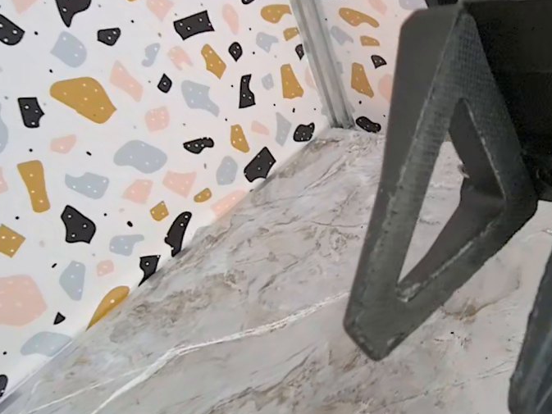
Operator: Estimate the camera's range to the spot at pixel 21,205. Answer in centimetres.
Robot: Roughly 66.3 centimeters from the viewpoint.
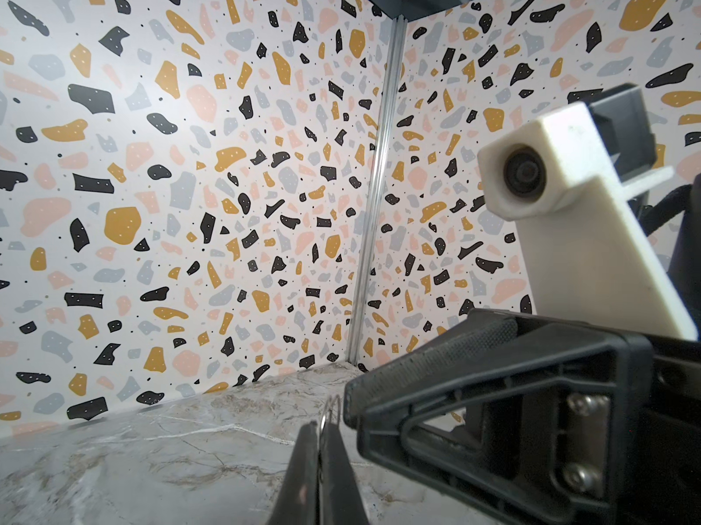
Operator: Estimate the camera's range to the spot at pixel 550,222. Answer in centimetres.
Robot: Roughly 12.4 centimeters from the viewpoint.
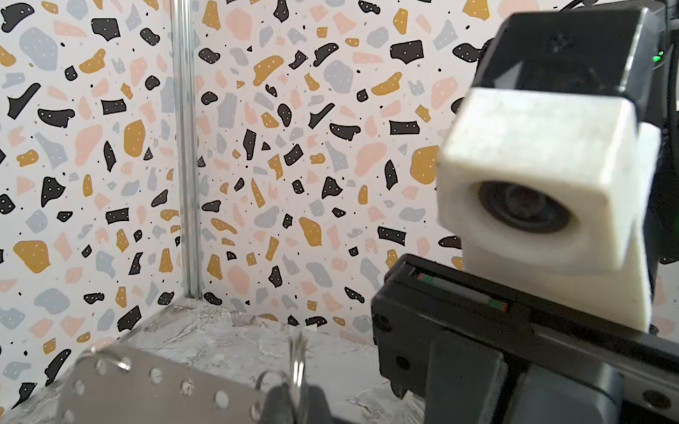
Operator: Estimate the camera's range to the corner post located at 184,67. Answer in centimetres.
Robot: Roughly 84.1 centimeters from the viewpoint.
